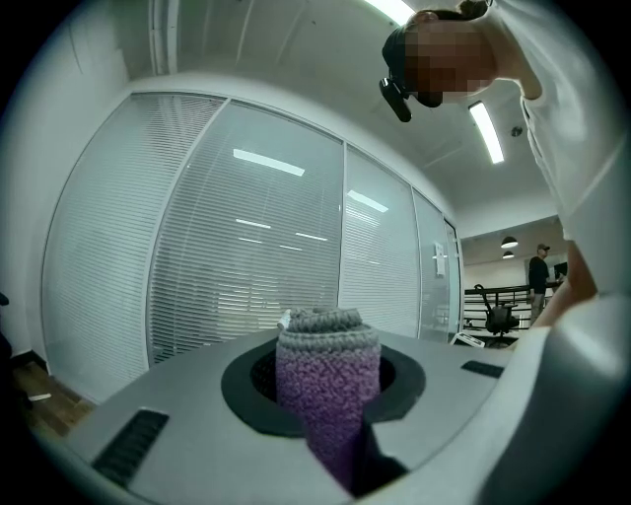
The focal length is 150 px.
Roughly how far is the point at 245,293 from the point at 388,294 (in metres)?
1.088

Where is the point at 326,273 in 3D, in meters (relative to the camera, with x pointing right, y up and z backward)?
(0.058, -0.148, -0.949)

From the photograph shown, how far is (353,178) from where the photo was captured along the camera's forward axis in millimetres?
1198

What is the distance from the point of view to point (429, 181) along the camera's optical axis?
2.124 metres

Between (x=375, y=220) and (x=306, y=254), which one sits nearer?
(x=306, y=254)

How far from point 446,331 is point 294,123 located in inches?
128.28

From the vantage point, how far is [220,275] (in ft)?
2.192

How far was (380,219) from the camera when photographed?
1.259 metres

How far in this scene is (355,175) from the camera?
47.97 inches

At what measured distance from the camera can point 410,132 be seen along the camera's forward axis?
1.932 metres

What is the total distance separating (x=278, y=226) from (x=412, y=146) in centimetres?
290.9

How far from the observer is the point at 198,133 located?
660 mm

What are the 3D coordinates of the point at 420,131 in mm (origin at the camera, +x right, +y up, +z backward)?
(1775, 2062, -1852)

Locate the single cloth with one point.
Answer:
(328,380)

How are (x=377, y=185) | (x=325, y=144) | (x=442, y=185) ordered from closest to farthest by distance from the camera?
(x=325, y=144)
(x=377, y=185)
(x=442, y=185)

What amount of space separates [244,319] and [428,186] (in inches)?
116.92

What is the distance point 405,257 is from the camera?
4.452ft

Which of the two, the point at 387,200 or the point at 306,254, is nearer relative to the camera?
the point at 306,254
